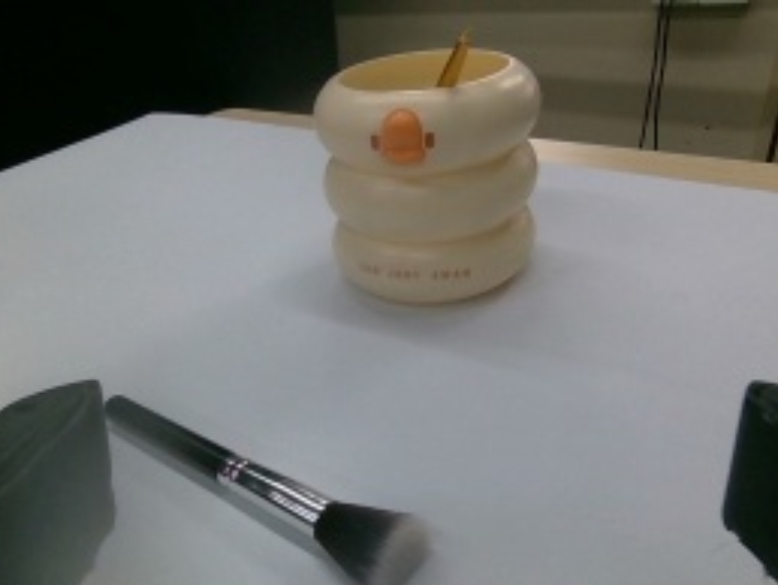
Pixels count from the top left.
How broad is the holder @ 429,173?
I'd estimate 0.095 meters.

